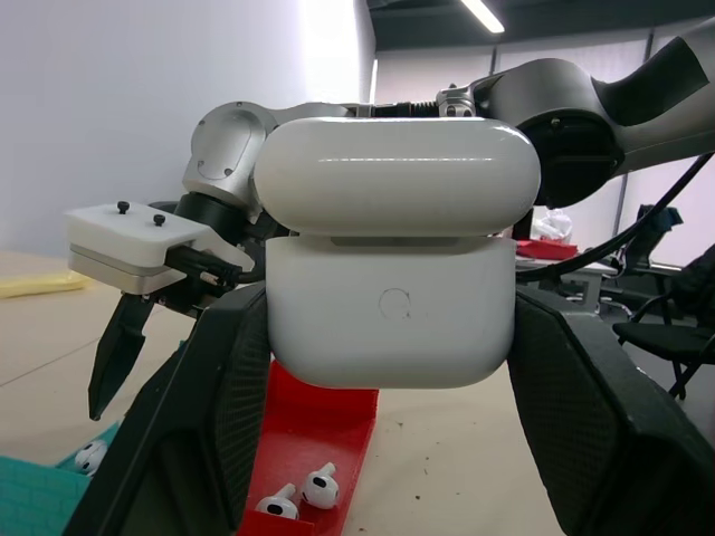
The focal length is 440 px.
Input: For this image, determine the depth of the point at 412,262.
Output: about 8.5 centimeters
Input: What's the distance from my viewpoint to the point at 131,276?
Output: about 18.5 centimeters
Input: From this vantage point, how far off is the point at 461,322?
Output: about 8.4 centimeters
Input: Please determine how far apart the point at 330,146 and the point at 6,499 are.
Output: about 19.8 centimeters
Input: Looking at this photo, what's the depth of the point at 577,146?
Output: about 24.8 centimeters
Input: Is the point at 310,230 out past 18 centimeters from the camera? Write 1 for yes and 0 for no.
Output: 0
